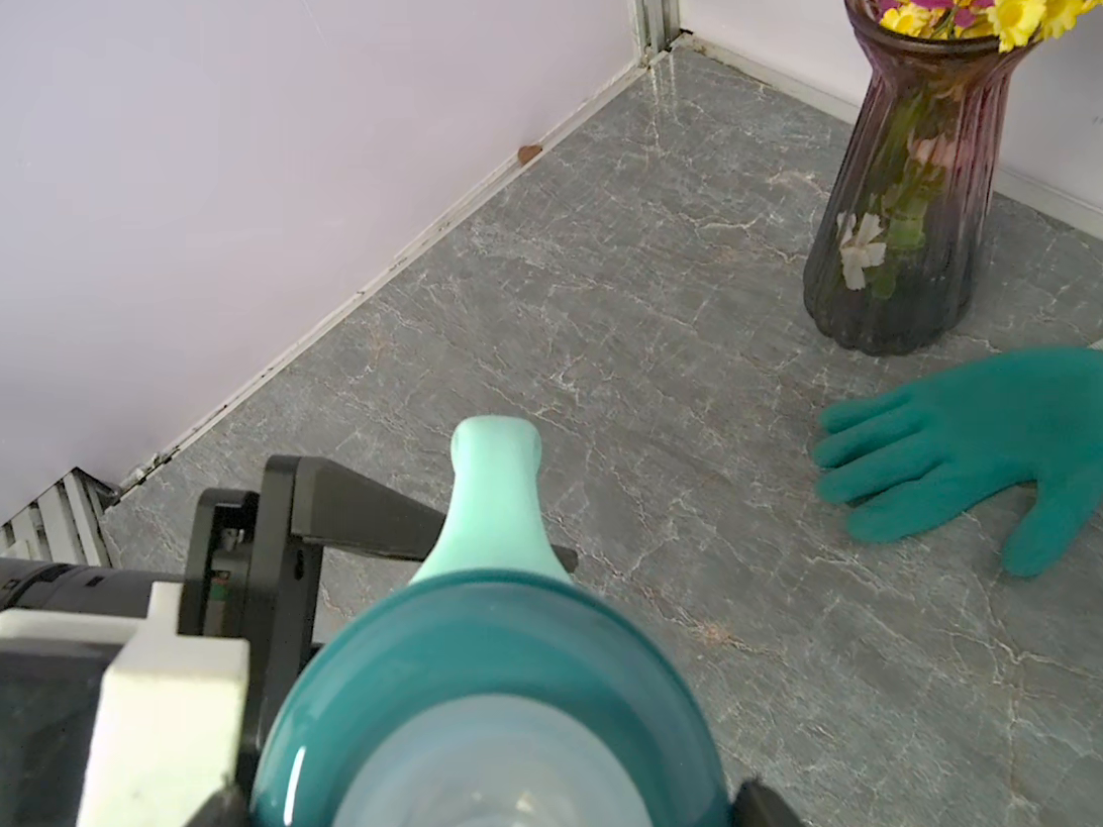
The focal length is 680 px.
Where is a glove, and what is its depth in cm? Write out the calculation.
Pixel: (1045, 417)
Endpoints: (1006, 352), (1066, 548)
Apparent size = √((1066 − 1006)² + (548 − 352)²) = 205 px
True size ≈ 11.7 cm
Depth = focal length × true size ÷ apparent size = 680 × 11.7 ÷ 205 = 38.8 cm
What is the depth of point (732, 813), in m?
0.091
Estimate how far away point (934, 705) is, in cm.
36.2
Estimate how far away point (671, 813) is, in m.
0.083
